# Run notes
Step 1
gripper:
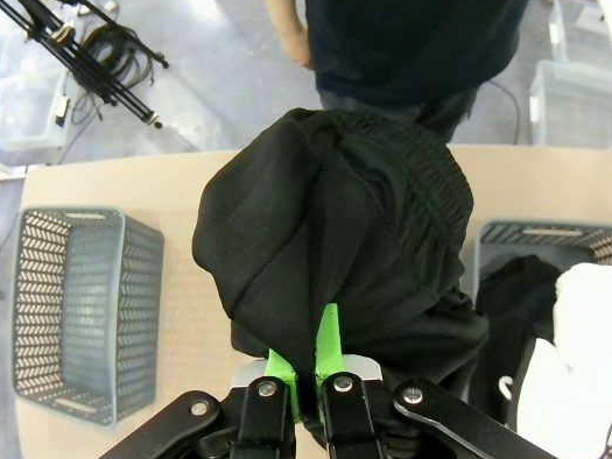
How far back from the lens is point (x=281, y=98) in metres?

1.60

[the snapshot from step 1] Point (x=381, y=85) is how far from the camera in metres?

0.65

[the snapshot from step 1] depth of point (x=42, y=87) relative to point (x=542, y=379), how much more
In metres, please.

1.43

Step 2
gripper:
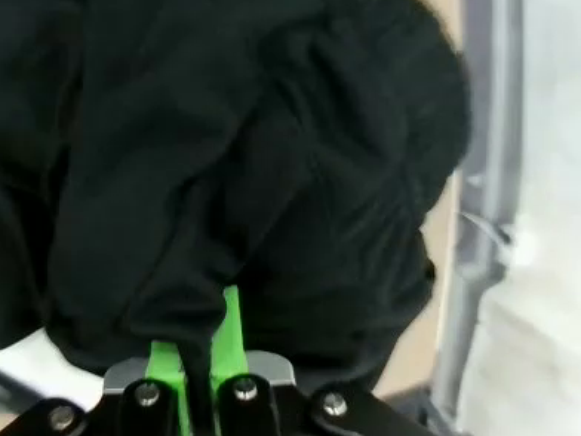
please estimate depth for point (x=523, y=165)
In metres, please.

1.62

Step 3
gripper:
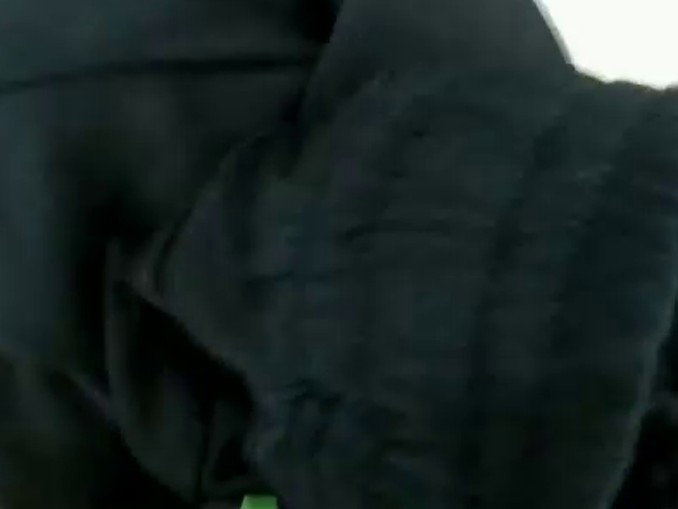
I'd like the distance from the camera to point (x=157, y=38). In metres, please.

0.15

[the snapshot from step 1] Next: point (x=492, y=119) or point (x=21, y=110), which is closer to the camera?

point (x=492, y=119)

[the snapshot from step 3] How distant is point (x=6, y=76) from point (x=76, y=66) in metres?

0.02

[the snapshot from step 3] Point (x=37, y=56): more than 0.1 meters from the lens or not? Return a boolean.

True

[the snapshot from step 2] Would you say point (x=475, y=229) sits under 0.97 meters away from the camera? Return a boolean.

False

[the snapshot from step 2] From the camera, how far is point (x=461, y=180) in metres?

1.68

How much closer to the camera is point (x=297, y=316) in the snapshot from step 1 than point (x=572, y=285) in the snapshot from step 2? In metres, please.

1.35

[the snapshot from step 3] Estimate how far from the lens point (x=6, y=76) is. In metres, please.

0.15

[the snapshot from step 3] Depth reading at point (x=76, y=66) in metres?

0.15

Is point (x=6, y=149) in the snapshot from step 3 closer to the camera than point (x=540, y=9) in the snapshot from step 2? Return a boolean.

True

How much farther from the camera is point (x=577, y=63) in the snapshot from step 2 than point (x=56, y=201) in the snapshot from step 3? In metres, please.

1.21

